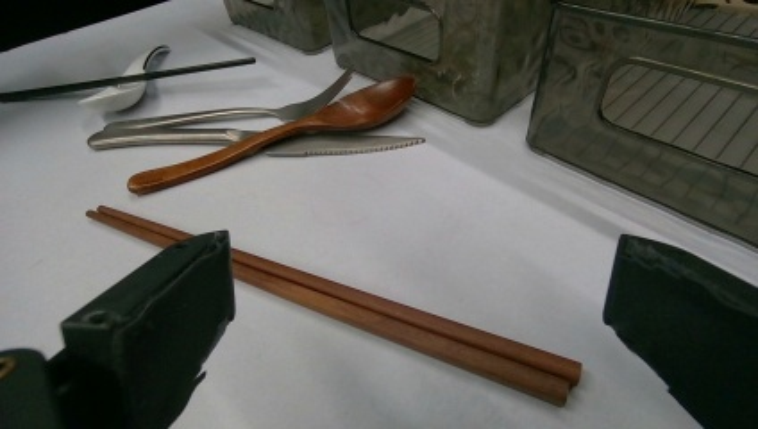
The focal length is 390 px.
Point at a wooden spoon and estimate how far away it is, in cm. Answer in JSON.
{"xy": [367, 108], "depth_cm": 23.8}
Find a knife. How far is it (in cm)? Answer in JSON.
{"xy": [317, 145], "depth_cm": 23.8}
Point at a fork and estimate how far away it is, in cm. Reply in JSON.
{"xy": [290, 111], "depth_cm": 26.7}
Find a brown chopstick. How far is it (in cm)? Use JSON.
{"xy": [539, 383], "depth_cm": 12.7}
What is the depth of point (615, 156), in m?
0.181
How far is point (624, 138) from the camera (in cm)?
17.4
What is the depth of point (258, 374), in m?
0.145
